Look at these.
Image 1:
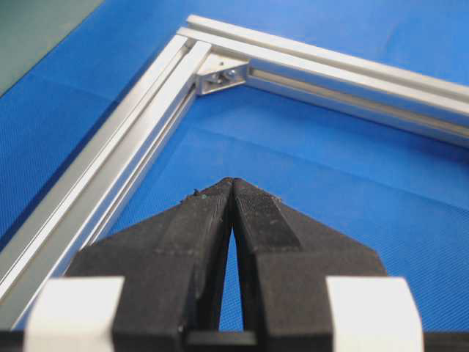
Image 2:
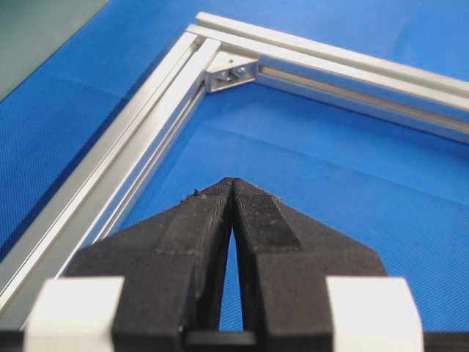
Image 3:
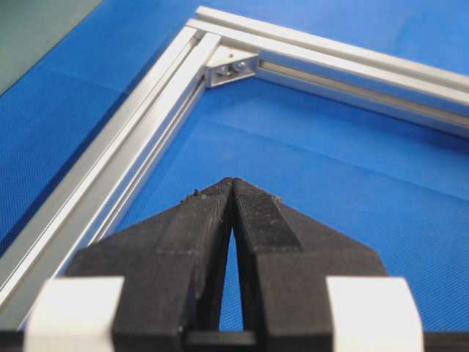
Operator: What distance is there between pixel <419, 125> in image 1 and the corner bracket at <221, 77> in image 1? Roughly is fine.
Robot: 144 millimetres
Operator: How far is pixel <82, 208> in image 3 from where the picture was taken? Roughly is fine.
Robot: 238 millimetres
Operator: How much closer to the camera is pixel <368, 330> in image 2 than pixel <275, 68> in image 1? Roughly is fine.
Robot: 270 millimetres
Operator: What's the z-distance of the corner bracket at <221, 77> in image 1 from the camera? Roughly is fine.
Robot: 338 millimetres
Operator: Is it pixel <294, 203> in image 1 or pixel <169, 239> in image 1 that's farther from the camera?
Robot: Pixel <294, 203> in image 1
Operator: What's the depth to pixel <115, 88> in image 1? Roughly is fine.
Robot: 344 millimetres
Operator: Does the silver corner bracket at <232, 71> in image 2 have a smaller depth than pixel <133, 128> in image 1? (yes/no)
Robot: No
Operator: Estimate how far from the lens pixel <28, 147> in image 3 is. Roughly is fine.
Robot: 298 millimetres
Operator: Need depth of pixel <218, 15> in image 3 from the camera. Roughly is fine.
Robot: 349 millimetres
